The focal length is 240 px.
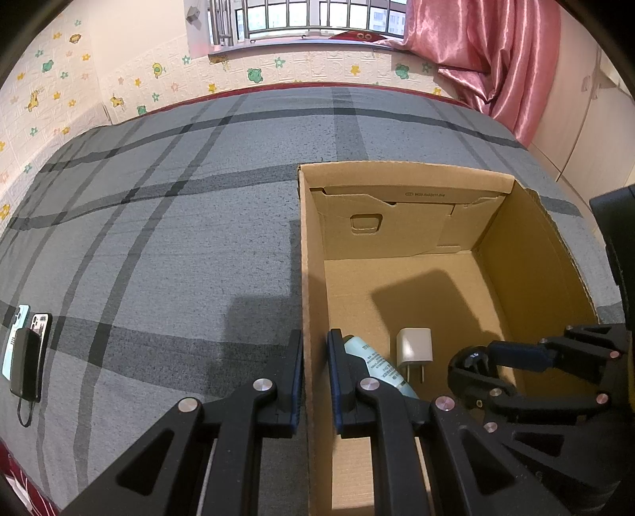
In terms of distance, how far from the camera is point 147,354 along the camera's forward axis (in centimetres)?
19.8

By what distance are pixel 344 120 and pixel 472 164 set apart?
0.306m

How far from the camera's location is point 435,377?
0.184 m

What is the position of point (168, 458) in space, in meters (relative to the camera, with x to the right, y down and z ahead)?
(-0.038, 0.048, 0.042)

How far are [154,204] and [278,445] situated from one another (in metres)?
0.394

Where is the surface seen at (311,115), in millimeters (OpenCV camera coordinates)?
(-4, -388, 505)

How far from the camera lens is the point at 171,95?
2.852 feet

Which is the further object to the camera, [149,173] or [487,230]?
[149,173]

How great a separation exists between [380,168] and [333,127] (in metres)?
0.374

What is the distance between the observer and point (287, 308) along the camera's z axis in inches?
9.14

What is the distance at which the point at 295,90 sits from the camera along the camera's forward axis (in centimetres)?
62.1

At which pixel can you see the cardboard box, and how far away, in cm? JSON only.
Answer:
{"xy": [437, 195], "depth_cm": 19.0}

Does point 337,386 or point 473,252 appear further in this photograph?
point 473,252

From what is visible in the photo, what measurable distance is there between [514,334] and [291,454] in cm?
24.8

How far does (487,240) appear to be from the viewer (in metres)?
0.234

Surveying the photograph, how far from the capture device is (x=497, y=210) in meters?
0.201

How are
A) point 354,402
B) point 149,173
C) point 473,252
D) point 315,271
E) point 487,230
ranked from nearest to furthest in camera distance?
point 354,402 → point 315,271 → point 487,230 → point 473,252 → point 149,173

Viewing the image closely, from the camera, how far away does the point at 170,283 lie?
248mm
